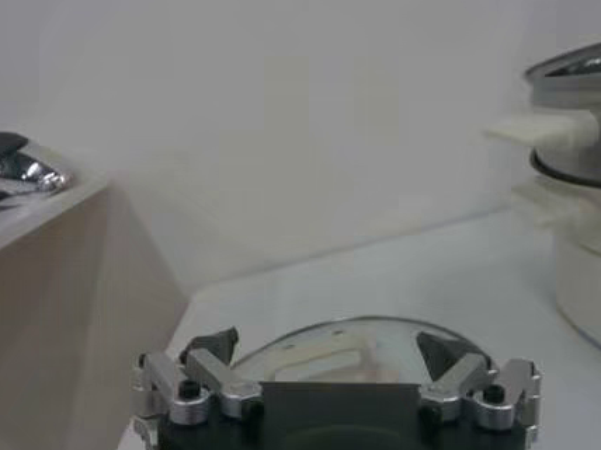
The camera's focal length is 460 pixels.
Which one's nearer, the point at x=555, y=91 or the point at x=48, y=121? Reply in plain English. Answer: The point at x=555, y=91 is the nearer one.
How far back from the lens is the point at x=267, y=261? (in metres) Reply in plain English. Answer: Somewhere near 0.720 m.
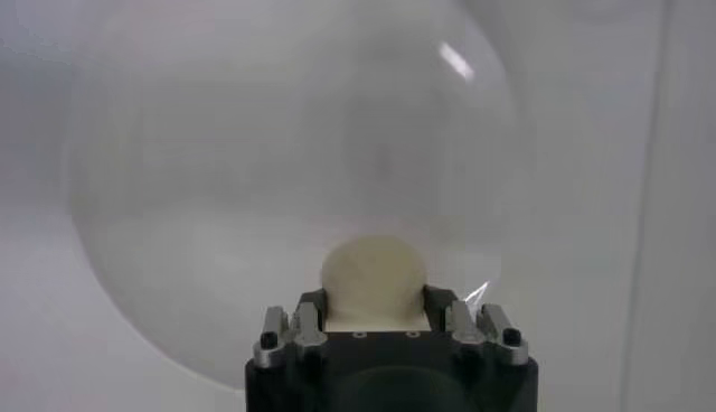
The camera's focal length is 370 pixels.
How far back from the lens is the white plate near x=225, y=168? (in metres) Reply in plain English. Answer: Somewhere near 0.260 m.
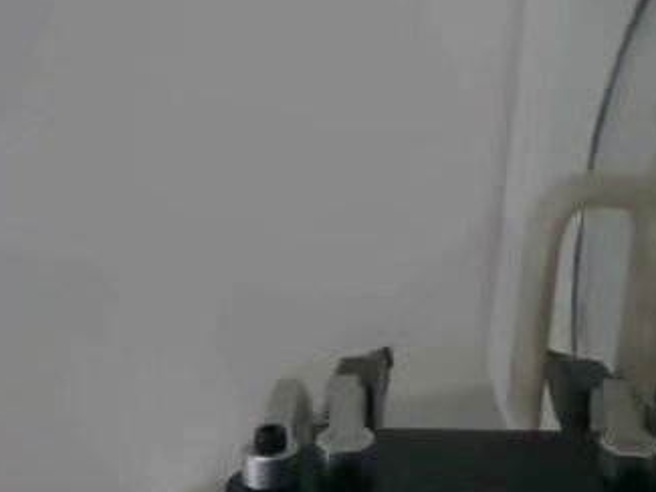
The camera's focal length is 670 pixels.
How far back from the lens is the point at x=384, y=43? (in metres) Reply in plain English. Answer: Somewhere near 0.488 m.
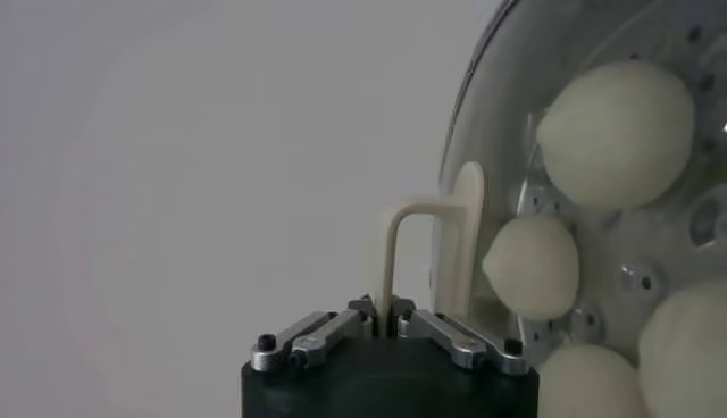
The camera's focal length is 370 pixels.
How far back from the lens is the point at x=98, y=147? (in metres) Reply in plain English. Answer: Somewhere near 0.450 m.
